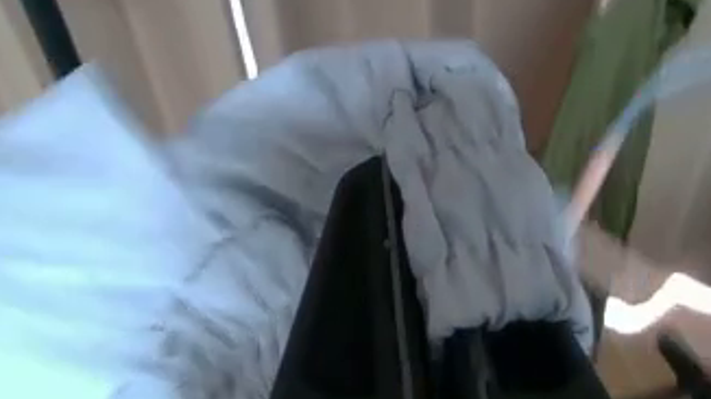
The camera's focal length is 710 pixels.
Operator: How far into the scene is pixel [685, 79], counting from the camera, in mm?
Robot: 819 mm
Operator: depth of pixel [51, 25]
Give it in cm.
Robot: 41.4 cm
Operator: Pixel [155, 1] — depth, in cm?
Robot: 63.8 cm
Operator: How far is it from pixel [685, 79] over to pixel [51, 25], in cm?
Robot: 69.0 cm
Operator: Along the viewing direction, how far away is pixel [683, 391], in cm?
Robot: 115.6 cm
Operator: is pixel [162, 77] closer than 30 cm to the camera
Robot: Nope
